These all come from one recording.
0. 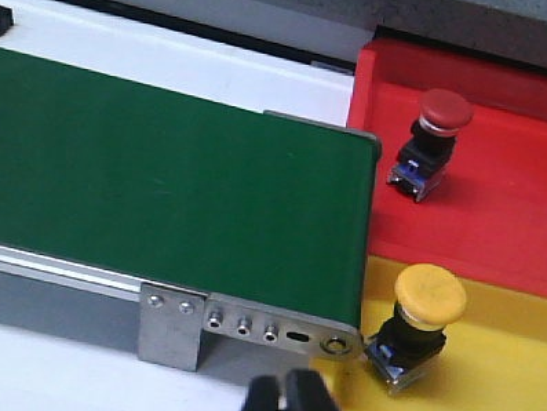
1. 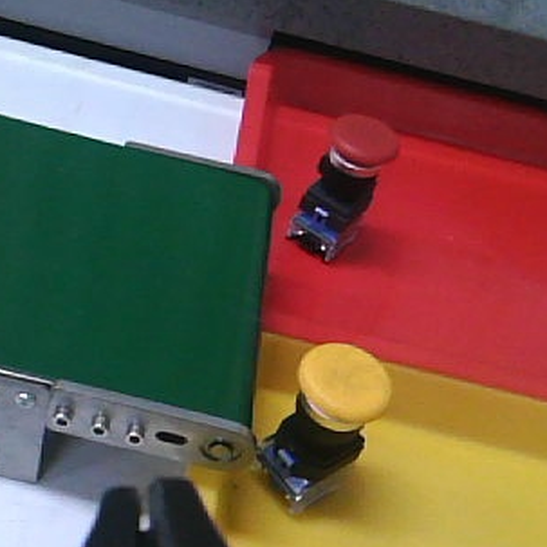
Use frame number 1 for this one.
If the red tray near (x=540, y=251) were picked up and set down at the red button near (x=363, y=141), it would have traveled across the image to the left.
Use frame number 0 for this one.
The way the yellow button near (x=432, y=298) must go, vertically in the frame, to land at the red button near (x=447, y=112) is up.
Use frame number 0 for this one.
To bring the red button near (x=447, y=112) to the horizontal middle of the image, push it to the left.
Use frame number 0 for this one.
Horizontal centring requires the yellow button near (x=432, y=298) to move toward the left.
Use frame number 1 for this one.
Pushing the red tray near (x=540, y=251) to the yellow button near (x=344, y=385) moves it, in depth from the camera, closer
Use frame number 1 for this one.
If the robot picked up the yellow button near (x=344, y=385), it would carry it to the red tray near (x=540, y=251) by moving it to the right in the frame.
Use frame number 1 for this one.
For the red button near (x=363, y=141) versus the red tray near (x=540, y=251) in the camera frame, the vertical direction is up.
